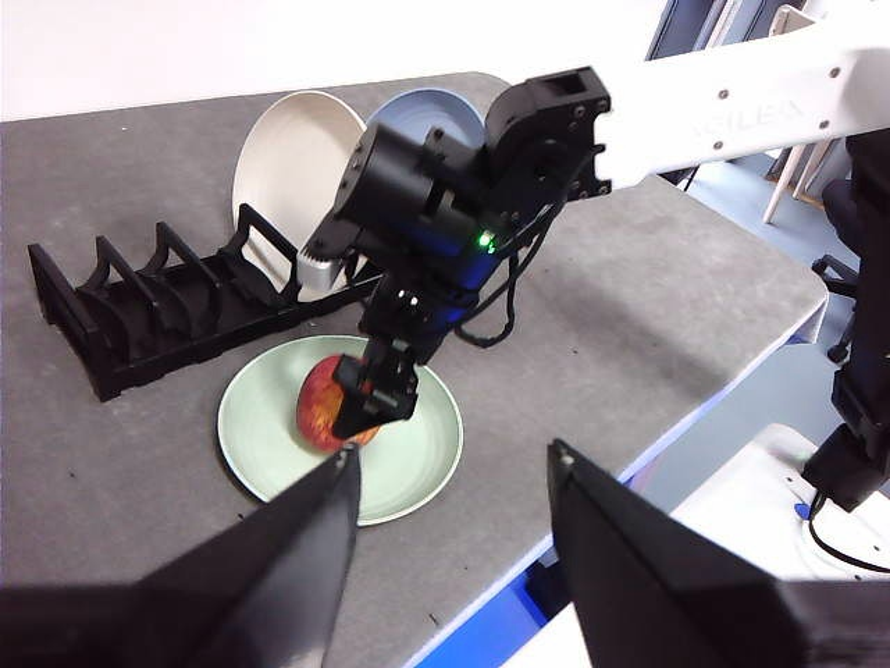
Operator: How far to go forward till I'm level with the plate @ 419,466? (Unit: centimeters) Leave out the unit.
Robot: 34.4
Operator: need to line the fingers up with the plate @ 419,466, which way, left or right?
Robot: left
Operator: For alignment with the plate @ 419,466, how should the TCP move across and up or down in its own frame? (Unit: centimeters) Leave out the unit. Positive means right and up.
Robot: -3.0, -21.9
